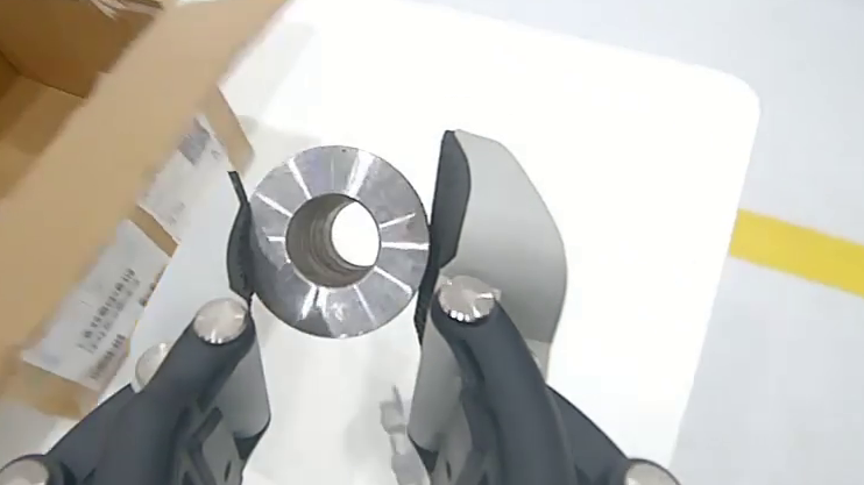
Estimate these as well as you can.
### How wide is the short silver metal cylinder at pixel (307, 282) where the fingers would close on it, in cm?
Probably around 3.4 cm.

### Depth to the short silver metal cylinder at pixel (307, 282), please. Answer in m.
Roughly 0.112 m.

